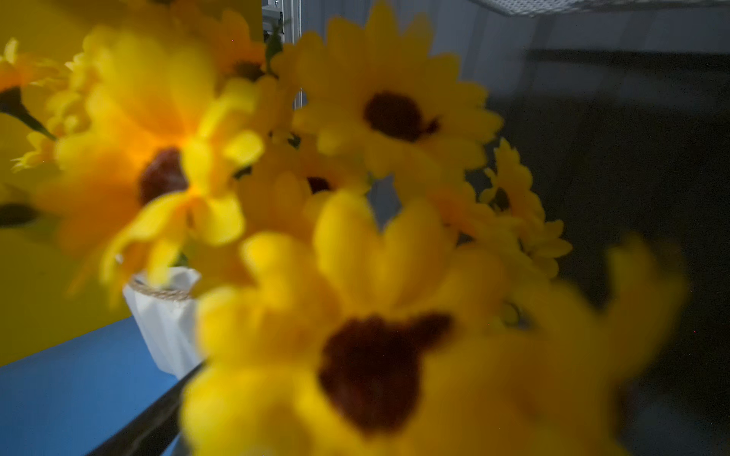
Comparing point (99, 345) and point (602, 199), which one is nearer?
point (99, 345)

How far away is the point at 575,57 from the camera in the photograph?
19.9cm

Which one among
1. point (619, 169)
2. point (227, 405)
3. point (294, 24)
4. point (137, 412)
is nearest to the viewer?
point (227, 405)

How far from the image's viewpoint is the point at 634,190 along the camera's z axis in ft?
0.634

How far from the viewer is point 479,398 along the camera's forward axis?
56 millimetres

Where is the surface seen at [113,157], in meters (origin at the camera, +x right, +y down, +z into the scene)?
(-0.072, -0.018, 0.076)

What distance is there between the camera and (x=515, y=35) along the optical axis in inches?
8.77

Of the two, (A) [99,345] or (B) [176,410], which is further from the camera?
(A) [99,345]

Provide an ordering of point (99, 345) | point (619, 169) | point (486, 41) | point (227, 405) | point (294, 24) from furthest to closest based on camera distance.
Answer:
point (294, 24), point (486, 41), point (619, 169), point (99, 345), point (227, 405)

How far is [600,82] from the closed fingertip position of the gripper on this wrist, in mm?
256

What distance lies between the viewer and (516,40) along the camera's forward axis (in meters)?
0.224

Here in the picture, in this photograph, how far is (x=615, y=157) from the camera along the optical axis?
0.196 meters

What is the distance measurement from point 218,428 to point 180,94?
3.11 inches

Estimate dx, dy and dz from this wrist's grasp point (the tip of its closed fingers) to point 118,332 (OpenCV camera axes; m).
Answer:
(-0.164, 0.019, 0.080)

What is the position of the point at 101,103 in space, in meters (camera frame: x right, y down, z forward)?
(-0.073, -0.032, 0.073)

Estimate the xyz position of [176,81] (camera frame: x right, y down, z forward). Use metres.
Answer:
(-0.051, -0.038, 0.072)

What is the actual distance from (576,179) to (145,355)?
1.147 feet

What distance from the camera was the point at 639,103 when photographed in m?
0.178

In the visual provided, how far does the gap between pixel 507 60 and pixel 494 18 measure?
3.7cm

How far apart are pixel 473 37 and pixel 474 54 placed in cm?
1.4

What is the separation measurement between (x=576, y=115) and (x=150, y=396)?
0.348 meters

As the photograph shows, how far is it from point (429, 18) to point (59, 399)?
40.4 cm

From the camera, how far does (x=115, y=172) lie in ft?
0.253

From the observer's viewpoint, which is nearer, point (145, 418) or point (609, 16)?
point (145, 418)

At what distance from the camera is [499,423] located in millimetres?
55

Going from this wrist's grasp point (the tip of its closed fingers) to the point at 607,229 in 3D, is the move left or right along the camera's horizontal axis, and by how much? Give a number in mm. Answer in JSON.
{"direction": "right", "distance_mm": 211}

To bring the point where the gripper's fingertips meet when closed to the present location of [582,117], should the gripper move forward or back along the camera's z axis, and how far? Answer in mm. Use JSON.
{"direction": "forward", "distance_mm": 110}
